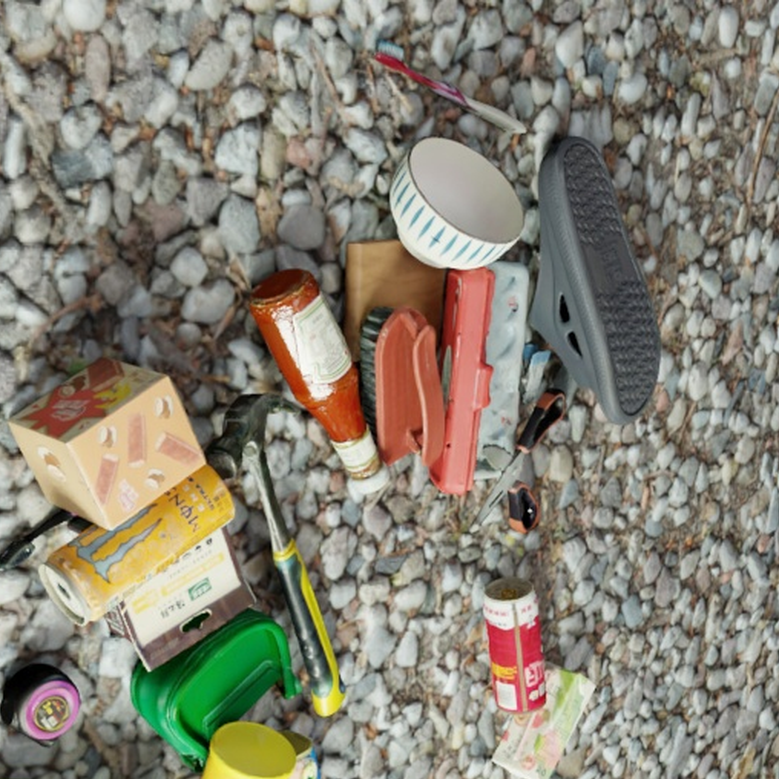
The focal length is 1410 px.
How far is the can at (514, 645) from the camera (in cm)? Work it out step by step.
Edge pixels: (507, 578), (523, 712)
Physical span ≈ 13.6 cm
Apparent span = √((523 − 507)² + (712 − 578)²) = 135 px
Depth = focal length × physical span / apparent span = 1410 × 13.6 / 135 = 142.0 cm
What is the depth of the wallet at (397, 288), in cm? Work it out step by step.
Edge pixels: (357, 242), (357, 360)
Physical span ≈ 10.2 cm
Apparent span = 360 − 242 = 118 px
Depth = focal length × physical span / apparent span = 1410 × 10.2 / 118 = 121.9 cm
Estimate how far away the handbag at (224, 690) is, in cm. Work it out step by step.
Edge pixels: (152, 728), (282, 627)
Physical span ≈ 13.7 cm
Apparent span = √((282 − 152)² + (728 − 627)²) = 165 px
Depth = focal length × physical span / apparent span = 1410 × 13.7 / 165 = 117.1 cm
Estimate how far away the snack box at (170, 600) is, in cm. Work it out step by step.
Edge pixels: (114, 633), (233, 554)
Physical span ≈ 11.3 cm
Apparent span = √((233 − 114)² + (633 − 554)²) = 143 px
Depth = focal length × physical span / apparent span = 1410 × 11.3 / 143 = 111.4 cm
